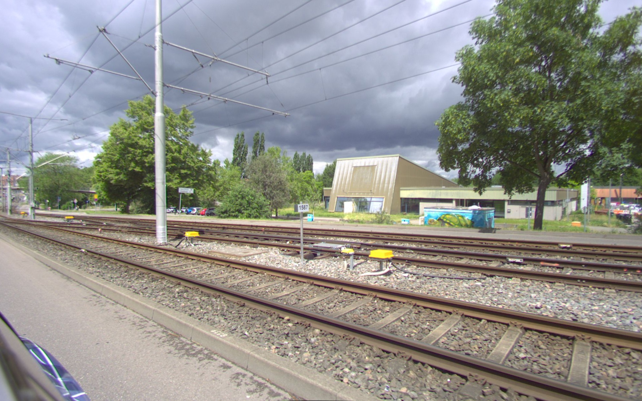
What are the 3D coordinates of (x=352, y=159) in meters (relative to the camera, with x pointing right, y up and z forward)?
(6.88, 7.34, 62.52)

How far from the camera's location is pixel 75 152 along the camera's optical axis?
3889 cm

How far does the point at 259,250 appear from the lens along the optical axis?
969 centimetres

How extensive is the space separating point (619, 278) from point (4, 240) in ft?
67.9

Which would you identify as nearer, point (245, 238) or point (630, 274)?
point (630, 274)

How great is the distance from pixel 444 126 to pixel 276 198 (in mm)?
23689

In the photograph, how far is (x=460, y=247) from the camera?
9.67 metres

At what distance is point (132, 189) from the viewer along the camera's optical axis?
50570 millimetres

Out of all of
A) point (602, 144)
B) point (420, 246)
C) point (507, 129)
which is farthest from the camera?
point (602, 144)

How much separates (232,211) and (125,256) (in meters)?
18.8

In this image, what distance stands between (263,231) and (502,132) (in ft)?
35.8

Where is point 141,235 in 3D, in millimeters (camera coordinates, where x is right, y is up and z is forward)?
(-8161, -1641, 15567)

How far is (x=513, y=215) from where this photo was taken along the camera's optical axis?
46137 millimetres

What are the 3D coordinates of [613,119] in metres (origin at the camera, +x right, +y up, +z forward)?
(11.15, 2.91, 12.51)

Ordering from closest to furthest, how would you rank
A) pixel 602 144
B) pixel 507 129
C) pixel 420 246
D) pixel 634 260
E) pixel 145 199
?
1. pixel 634 260
2. pixel 420 246
3. pixel 507 129
4. pixel 602 144
5. pixel 145 199

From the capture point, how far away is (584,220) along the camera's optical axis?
45148 mm

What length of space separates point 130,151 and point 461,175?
3984 centimetres

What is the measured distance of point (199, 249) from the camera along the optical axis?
10.4 metres

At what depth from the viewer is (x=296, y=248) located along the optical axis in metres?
9.64

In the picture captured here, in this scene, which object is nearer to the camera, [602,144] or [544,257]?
[544,257]

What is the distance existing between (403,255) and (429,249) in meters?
0.68

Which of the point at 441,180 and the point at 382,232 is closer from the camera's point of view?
the point at 382,232

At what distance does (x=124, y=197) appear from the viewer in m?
51.0
